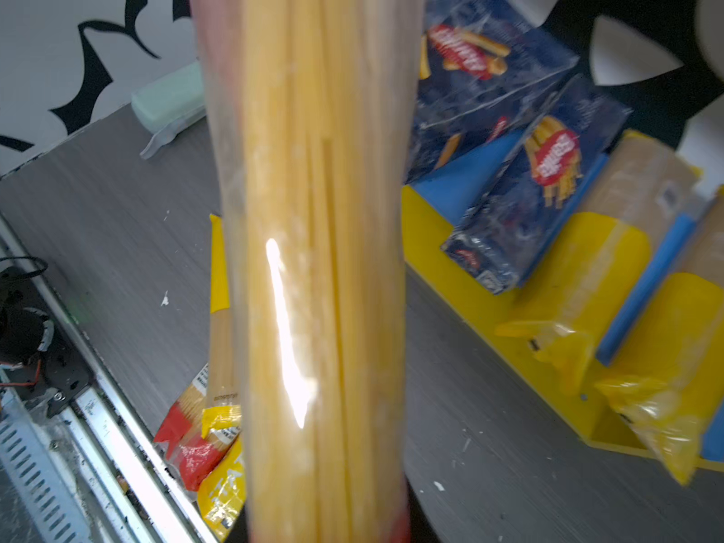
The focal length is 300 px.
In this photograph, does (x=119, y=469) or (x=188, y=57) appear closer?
(x=119, y=469)

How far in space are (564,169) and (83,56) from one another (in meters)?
0.710

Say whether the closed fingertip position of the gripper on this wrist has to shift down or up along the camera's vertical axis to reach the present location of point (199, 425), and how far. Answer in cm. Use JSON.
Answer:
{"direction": "down", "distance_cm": 11.2}

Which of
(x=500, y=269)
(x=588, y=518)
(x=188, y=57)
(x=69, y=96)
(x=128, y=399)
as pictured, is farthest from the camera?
(x=188, y=57)

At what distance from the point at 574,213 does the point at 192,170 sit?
0.514 meters

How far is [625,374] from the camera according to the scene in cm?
26.9

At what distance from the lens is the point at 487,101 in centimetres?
29.2

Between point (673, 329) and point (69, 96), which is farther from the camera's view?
point (69, 96)

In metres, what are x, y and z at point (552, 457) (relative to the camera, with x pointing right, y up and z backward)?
(0.235, -0.218, -0.406)

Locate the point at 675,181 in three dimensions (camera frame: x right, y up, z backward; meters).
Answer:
(0.313, 0.085, -0.345)

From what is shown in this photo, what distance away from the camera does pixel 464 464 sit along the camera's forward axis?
15.19 inches

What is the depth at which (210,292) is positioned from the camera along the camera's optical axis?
1.325 feet

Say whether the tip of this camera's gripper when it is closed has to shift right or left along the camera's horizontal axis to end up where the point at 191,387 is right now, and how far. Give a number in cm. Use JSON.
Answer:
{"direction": "left", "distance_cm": 19.4}

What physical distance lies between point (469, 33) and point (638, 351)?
1.057 feet

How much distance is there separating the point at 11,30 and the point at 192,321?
1.521 ft

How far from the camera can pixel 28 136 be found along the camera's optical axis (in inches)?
17.97

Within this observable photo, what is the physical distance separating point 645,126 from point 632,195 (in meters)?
0.252

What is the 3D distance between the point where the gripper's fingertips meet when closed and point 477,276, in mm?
239

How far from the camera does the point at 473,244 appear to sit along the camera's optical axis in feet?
0.915

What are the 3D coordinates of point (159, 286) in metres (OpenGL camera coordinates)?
(-0.285, -0.020, -0.395)

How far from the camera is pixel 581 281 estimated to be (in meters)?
0.279

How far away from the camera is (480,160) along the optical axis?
0.355 meters

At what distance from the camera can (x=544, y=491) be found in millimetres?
391

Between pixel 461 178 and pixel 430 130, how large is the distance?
0.092 meters

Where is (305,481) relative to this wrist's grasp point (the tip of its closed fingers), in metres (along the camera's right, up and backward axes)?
(0.002, 0.018, 0.044)

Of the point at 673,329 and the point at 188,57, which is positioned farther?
the point at 188,57

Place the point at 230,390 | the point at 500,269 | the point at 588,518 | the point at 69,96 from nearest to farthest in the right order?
the point at 500,269 → the point at 230,390 → the point at 588,518 → the point at 69,96
